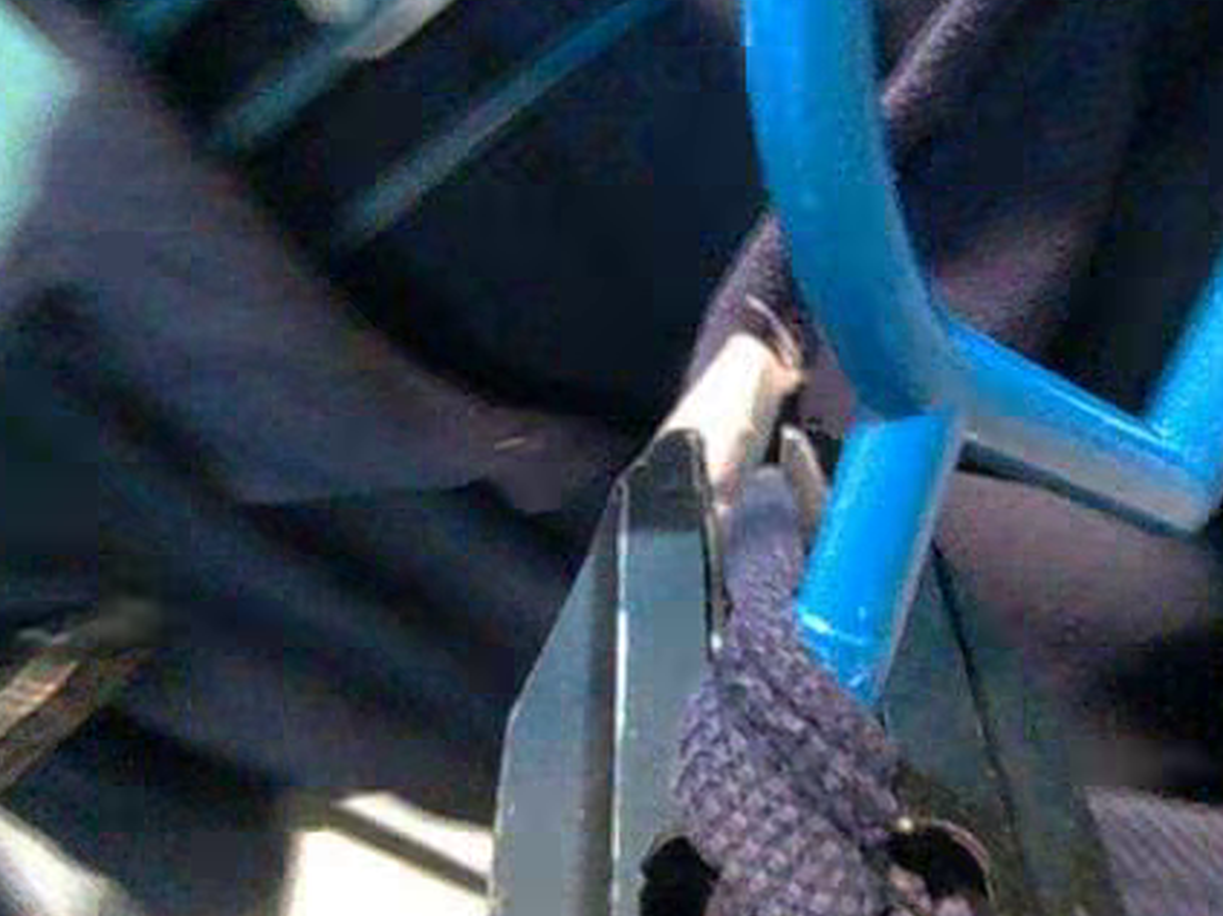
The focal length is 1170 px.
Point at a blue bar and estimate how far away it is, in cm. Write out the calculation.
Location: (900, 460)
Edges: (832, 667), (912, 417)
Span in the image = sqrt((912 - 832)^2 + (667 - 417)^2) = 262 px
Actual span ≈ 1.6 cm
Distance = focal length * actual span / span in the image = 1170 * 1.6 / 262 = 7.1 cm
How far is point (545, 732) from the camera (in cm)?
7.0
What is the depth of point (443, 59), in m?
0.245
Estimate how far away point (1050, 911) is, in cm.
6.2
